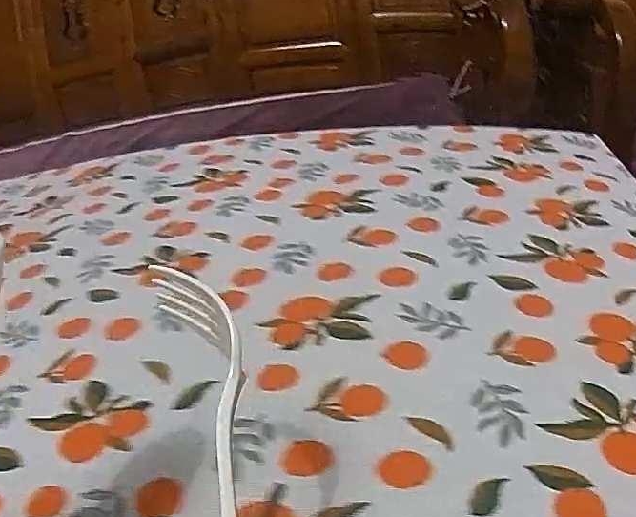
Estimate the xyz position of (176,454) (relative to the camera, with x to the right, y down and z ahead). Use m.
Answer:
(-0.059, 0.081, 0.231)

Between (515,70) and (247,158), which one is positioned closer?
(247,158)

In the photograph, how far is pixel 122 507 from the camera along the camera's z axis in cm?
20.8

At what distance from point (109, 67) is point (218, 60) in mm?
247

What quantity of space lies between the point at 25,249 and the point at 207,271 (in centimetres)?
18.3

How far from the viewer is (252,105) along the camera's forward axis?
1.087m

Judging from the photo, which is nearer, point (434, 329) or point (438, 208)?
point (434, 329)

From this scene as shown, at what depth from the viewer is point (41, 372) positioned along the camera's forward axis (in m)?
0.293

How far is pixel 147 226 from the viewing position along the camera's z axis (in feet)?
1.417

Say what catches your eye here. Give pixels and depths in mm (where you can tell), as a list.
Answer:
- orange-print cloth (521, 447): 218 mm
- white plastic fork (228, 458)

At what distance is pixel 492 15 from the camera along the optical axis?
0.594 m

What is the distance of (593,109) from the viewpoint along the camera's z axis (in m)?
0.706

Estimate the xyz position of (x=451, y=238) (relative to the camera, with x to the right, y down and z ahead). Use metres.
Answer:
(0.083, -0.015, 0.365)

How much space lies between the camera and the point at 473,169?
0.460 meters

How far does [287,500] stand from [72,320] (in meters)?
0.194

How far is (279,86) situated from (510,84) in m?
0.651

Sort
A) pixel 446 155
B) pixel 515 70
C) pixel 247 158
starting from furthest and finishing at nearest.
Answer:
pixel 515 70, pixel 247 158, pixel 446 155

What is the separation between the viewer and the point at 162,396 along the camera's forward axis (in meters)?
0.264
